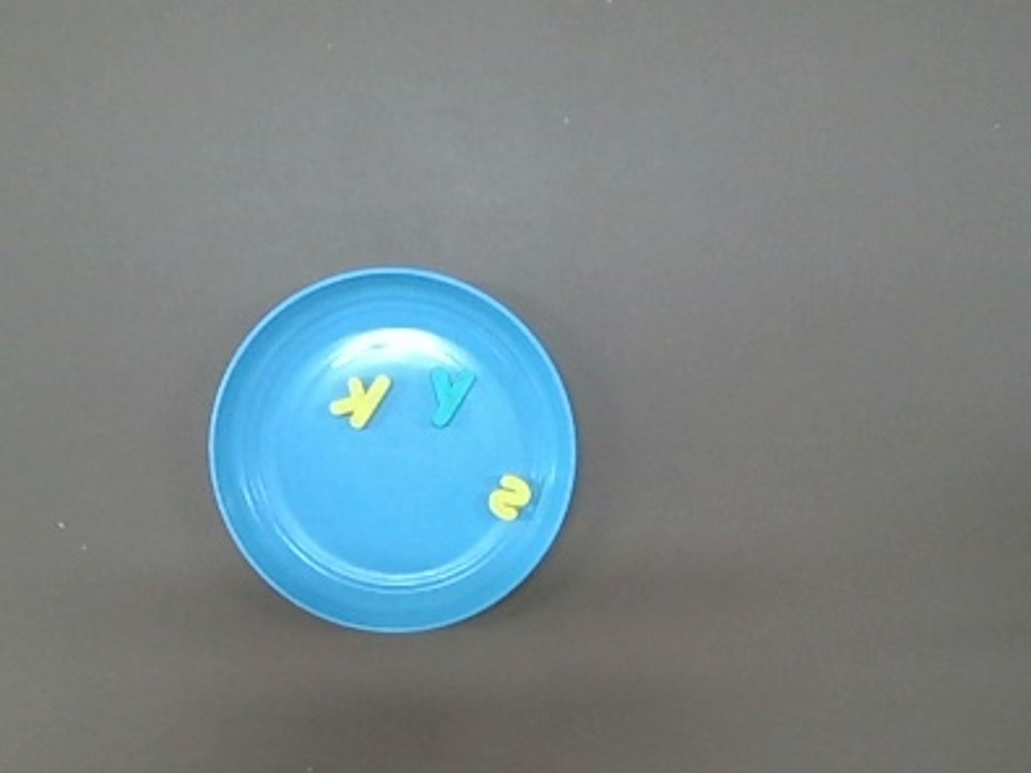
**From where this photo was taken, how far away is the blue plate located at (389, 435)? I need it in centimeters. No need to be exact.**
~56 centimeters

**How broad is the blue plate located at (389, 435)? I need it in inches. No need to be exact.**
~8 inches

